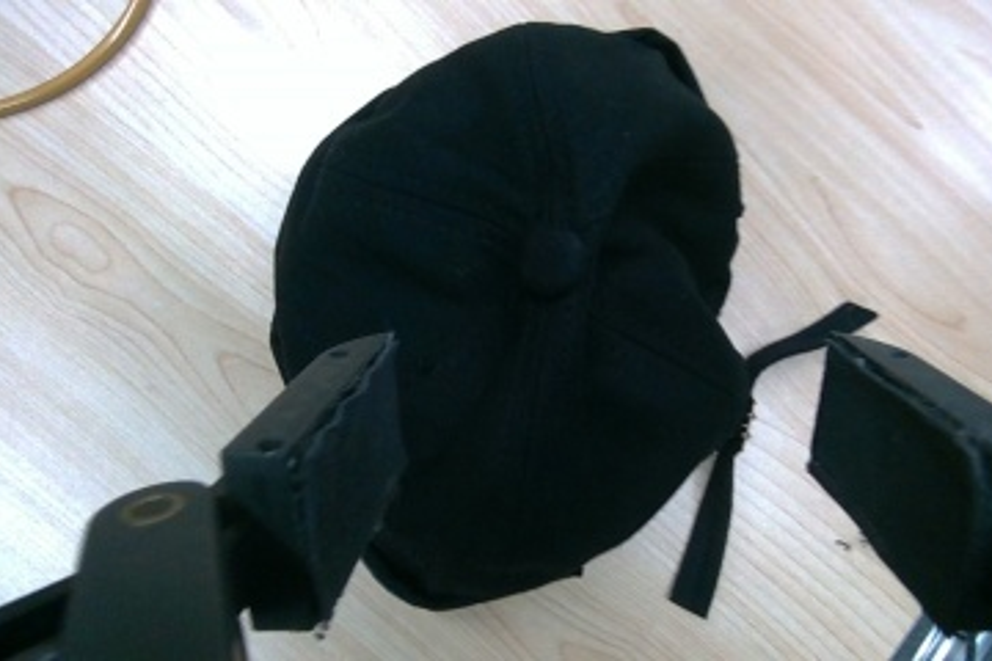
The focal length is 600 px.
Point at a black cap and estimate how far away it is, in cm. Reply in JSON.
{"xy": [508, 229], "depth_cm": 15.6}
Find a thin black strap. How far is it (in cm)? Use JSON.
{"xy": [698, 571], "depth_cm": 25.3}
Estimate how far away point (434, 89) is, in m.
0.165
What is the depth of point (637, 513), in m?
0.175
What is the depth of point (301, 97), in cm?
24.1
